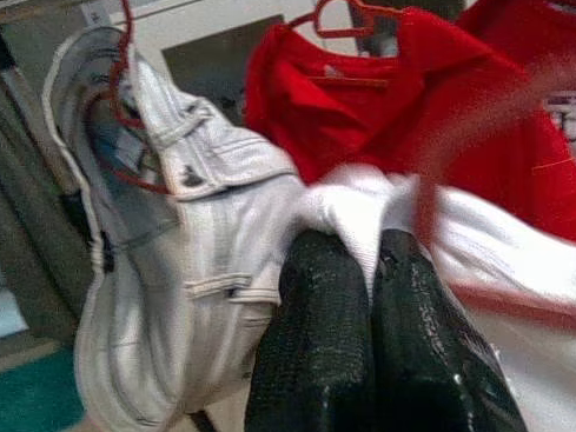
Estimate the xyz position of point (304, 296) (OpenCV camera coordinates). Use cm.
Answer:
(0.2, 1.2, 6.9)

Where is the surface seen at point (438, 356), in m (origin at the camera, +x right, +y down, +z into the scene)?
(0.019, 0.018, 0.059)

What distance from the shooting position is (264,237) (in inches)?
15.29

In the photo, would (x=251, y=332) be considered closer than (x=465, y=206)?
No

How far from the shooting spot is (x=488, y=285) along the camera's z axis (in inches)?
4.59

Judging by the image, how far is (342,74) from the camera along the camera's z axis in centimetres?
48.5

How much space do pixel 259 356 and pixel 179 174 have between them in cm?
33.8

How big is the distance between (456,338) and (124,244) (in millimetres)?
501

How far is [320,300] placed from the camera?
0.219 feet

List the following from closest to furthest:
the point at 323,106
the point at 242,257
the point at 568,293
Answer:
the point at 568,293 < the point at 242,257 < the point at 323,106

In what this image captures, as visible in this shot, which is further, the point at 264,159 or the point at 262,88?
the point at 262,88

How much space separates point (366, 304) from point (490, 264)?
0.061 meters

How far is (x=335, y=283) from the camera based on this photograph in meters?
0.070

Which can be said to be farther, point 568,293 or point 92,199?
point 92,199

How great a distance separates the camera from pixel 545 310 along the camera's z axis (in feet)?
0.364

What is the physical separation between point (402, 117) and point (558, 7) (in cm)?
23.1

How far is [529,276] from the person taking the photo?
11.4cm

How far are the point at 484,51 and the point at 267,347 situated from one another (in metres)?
0.349

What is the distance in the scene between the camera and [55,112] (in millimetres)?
447

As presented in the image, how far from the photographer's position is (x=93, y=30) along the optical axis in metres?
0.436

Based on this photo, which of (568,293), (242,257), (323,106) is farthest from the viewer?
(323,106)

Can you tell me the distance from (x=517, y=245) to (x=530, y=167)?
26.3 centimetres

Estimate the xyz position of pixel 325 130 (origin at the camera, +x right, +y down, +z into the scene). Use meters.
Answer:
(0.040, -0.090, 0.502)
